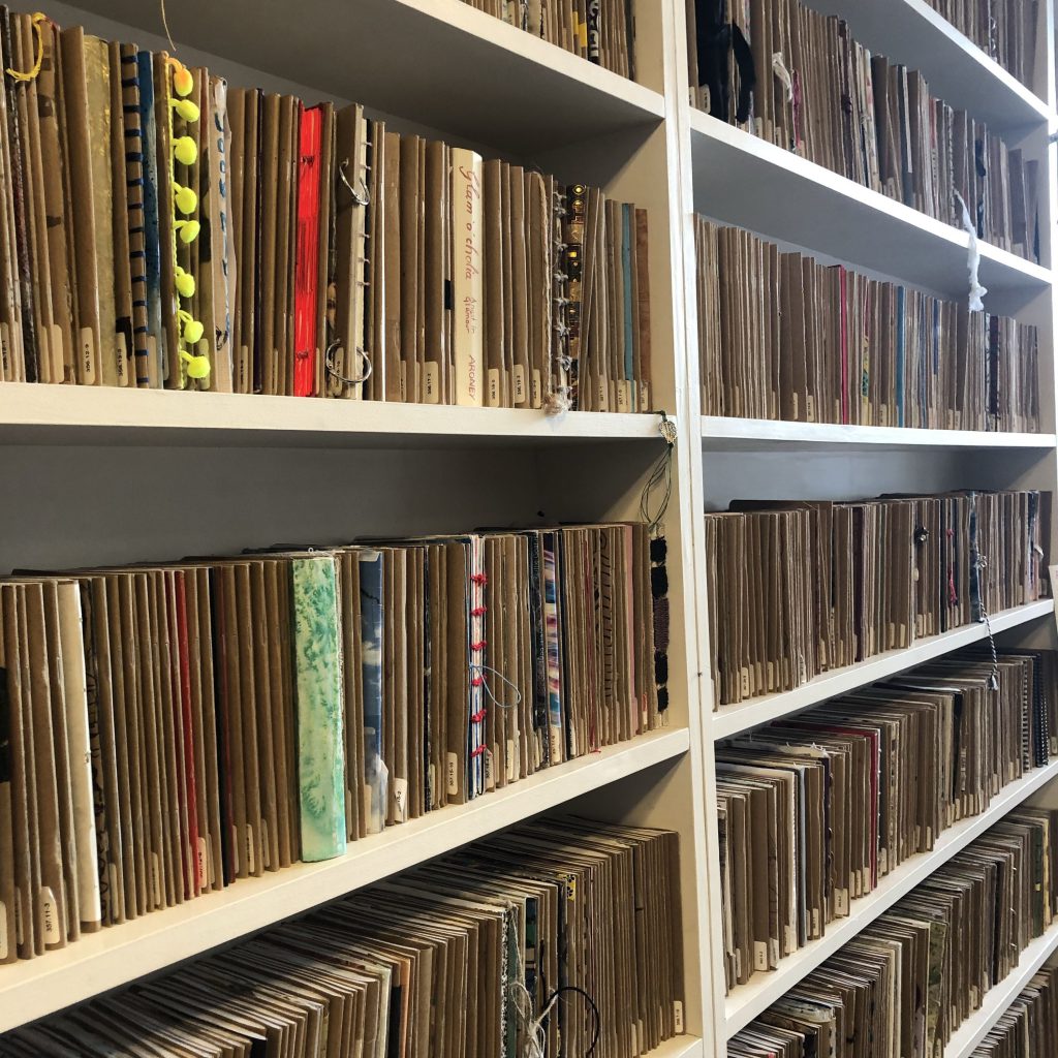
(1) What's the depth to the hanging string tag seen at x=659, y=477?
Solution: 1.32m
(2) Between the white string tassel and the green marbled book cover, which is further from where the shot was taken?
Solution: the white string tassel
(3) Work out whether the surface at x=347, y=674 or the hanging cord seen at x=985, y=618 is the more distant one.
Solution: the hanging cord seen at x=985, y=618
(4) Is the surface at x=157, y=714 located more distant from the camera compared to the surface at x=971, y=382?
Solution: no
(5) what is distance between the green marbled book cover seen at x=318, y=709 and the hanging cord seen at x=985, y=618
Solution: 0.97m
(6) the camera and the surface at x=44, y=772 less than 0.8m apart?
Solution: no
